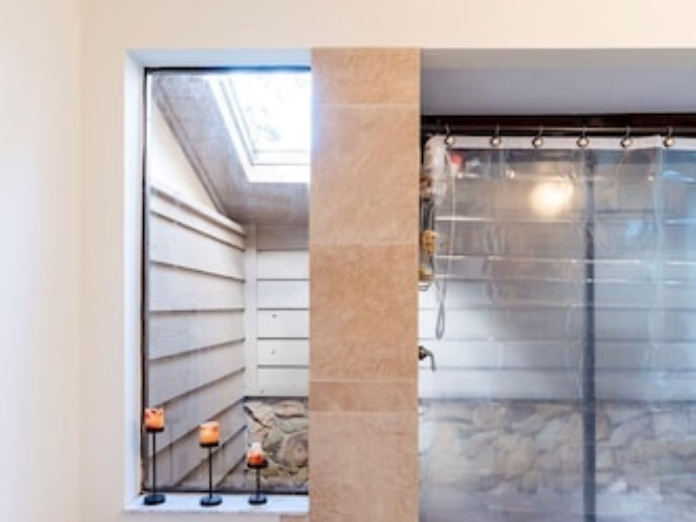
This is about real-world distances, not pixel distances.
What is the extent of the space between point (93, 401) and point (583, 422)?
6.01 ft

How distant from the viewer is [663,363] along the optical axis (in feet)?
7.43

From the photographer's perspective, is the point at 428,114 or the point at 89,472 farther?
the point at 428,114

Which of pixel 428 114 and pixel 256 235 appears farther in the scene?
pixel 428 114

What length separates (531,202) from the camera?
7.33 ft

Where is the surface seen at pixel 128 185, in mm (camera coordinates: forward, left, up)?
(1977, 714, 239)

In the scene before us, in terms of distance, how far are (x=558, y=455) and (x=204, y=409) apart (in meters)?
1.40

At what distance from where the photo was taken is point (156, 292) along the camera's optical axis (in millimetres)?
2049

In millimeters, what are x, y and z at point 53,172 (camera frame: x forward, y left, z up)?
(1801, 871, 254)

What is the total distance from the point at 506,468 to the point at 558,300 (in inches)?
26.9

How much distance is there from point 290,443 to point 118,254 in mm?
840

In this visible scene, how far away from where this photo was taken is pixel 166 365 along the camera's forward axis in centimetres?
205

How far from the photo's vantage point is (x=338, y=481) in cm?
182

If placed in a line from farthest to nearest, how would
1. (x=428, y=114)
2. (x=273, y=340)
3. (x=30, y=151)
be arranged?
1. (x=428, y=114)
2. (x=273, y=340)
3. (x=30, y=151)

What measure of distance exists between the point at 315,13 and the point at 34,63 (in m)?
0.84

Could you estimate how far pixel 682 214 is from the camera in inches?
87.8

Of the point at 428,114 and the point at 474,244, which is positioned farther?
the point at 428,114

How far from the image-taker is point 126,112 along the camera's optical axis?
1.97 m

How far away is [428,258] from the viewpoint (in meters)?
2.14

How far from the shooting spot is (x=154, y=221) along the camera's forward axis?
2086 mm

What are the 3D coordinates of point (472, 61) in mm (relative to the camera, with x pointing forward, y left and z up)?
(2005, -413, 649)

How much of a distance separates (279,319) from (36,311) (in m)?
0.74

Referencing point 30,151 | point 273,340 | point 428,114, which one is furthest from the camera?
point 428,114
